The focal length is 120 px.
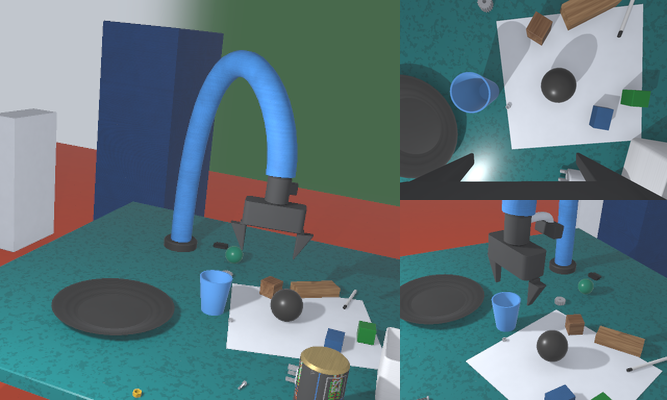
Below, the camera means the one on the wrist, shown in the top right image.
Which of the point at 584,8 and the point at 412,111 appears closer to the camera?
the point at 584,8

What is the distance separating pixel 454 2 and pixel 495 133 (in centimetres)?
30.0

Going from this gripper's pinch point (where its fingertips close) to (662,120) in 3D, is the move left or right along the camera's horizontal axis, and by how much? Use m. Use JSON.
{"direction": "right", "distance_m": 0.302}

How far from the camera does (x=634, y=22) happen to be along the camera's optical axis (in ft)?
0.804

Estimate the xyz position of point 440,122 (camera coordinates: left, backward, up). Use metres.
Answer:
(0.221, -0.281, -0.054)

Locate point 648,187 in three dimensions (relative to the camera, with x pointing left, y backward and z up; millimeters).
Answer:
(-215, -220, -164)

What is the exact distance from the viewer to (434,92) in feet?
0.848

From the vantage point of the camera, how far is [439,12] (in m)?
0.255

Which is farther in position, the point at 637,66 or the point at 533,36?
the point at 637,66

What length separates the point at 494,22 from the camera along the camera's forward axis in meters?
0.254

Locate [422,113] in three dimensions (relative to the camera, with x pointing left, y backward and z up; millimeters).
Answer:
(264, -280, -32)

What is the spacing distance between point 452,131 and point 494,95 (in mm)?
146

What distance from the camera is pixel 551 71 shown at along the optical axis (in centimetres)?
21.3

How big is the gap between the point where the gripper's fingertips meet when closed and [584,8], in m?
0.275

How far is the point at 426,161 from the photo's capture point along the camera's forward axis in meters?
0.287

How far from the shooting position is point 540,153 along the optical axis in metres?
0.287

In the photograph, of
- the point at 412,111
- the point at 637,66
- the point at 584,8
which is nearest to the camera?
the point at 584,8

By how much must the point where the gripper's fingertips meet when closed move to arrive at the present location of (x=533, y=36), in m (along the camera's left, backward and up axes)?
(-0.009, -0.120, 0.179)

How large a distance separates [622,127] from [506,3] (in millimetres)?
374

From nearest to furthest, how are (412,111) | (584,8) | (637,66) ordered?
1. (584,8)
2. (637,66)
3. (412,111)

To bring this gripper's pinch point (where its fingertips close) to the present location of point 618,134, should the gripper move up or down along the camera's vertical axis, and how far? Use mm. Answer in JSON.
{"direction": "down", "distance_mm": 25}

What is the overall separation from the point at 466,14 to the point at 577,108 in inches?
12.54

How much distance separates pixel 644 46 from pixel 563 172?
1.088 feet

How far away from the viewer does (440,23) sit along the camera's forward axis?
258mm

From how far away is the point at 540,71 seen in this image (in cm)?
26.3

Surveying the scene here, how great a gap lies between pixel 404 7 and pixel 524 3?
260 millimetres
